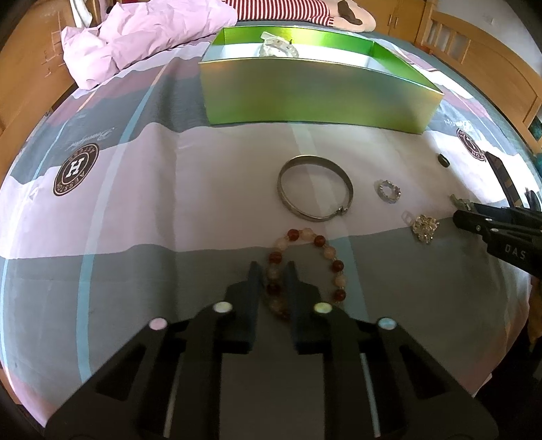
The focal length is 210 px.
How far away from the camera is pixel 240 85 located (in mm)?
161

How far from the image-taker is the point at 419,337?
0.104 m

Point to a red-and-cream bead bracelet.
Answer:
[326,250]

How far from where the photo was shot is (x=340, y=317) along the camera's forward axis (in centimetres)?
7.0

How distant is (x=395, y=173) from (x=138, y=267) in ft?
0.759

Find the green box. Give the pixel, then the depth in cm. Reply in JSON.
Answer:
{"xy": [316, 88], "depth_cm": 16.7}

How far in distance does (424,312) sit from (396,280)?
37 mm

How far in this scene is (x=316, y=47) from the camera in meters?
0.268

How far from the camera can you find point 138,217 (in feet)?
0.451

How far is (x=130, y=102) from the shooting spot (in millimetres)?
234

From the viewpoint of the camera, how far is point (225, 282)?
124 mm

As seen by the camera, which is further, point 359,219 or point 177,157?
point 177,157

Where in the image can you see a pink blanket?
(140, 34)

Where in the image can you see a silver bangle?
(313, 187)

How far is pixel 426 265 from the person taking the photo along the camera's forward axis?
132 mm

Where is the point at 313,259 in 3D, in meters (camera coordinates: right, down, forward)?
(0.028, 0.026, 0.134)

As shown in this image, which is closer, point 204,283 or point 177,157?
point 204,283

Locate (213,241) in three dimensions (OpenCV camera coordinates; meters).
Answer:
(-0.039, 0.015, 0.137)

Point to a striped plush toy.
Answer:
(287, 7)

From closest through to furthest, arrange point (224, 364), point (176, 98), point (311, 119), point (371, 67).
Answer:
point (224, 364) → point (311, 119) → point (176, 98) → point (371, 67)

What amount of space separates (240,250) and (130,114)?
0.252 m

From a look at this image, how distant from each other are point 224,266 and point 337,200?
9.7 centimetres

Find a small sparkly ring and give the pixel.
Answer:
(387, 191)
